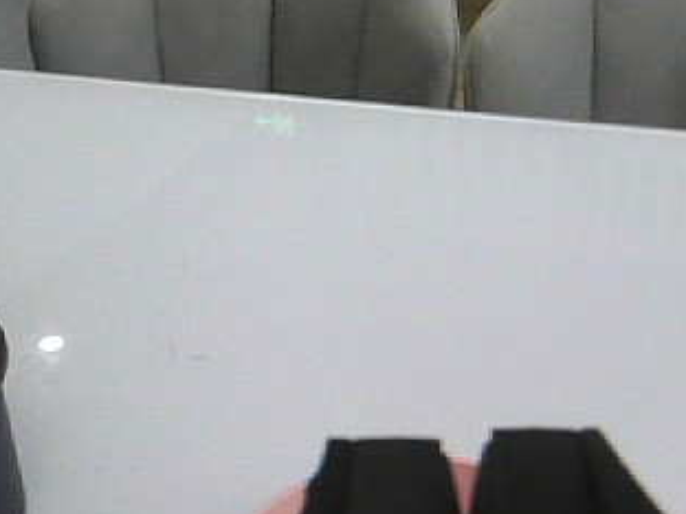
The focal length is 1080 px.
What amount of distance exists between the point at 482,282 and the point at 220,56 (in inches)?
27.74

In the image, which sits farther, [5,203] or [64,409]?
[5,203]

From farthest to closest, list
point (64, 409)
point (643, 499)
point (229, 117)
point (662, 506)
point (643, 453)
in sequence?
point (229, 117) → point (64, 409) → point (643, 453) → point (662, 506) → point (643, 499)

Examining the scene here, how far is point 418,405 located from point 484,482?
1.486 feet

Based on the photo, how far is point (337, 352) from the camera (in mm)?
599

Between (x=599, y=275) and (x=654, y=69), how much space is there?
1.755 feet

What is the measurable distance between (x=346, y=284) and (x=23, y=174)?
1.002 ft

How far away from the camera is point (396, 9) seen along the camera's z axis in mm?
1138

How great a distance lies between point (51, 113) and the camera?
948 millimetres

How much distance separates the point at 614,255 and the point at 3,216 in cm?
41.6

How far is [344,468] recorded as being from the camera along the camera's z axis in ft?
0.343

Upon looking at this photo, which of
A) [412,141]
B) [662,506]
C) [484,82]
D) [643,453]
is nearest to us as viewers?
[662,506]

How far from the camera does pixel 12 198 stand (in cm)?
79.7

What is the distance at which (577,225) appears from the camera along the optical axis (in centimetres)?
72.0

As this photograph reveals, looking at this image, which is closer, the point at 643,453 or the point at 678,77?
the point at 643,453

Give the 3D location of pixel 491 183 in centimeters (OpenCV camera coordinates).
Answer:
(10.8, -5.4, 78.3)

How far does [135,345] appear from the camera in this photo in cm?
61.7

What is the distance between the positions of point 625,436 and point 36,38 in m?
0.902

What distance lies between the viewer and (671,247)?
68.5 centimetres

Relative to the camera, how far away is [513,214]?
2.422 ft

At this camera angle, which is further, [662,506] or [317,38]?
[317,38]

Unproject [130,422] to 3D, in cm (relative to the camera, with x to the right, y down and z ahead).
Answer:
(-10.4, 8.2, 55.3)

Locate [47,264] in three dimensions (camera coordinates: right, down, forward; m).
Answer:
(-0.185, 0.004, 0.706)
